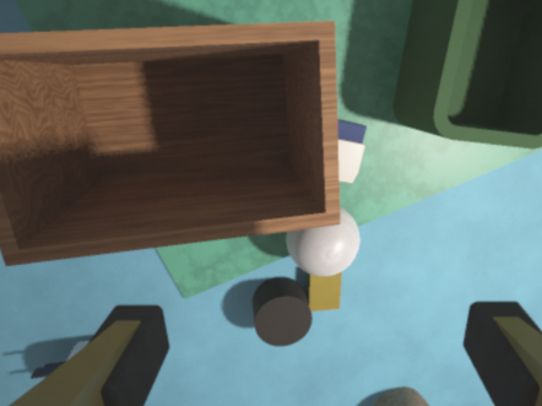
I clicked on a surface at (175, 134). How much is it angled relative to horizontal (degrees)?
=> 0°
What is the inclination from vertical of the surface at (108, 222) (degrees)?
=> 0°
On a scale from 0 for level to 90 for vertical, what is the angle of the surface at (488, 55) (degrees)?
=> 0°
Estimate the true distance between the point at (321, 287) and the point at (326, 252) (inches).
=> 2.0 inches
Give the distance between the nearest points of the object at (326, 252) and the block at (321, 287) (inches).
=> 0.4 inches
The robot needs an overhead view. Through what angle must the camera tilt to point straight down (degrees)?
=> 19°
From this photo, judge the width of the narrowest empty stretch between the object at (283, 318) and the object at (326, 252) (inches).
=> 0.7 inches
